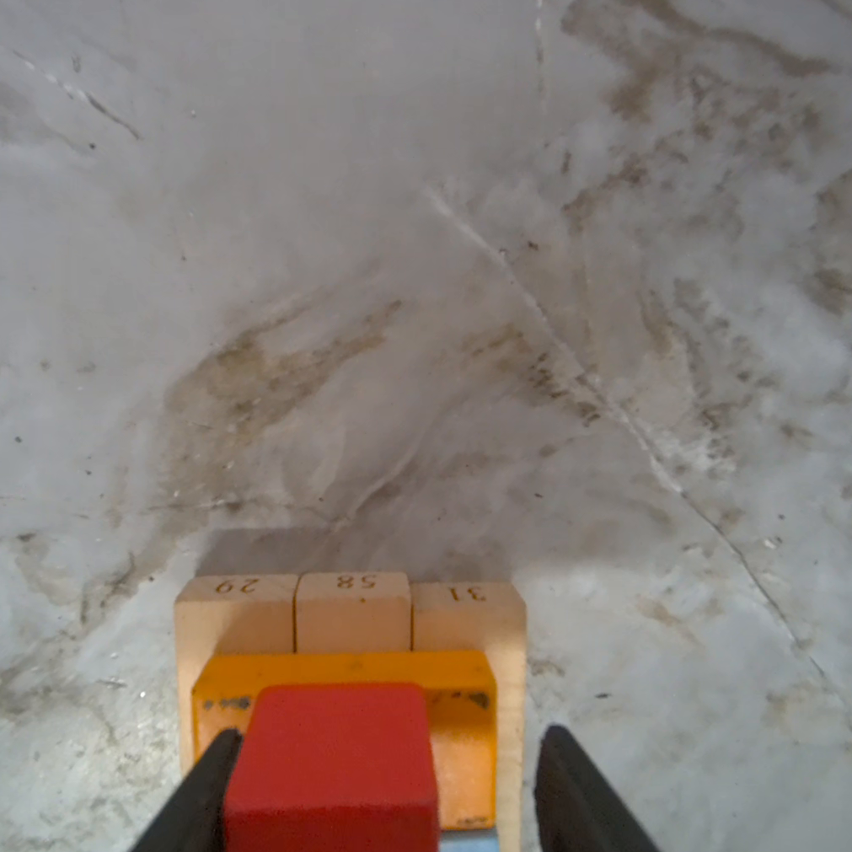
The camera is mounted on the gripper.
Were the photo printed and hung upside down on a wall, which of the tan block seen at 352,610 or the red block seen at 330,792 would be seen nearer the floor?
The tan block
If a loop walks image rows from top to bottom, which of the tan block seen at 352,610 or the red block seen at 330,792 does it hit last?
The red block
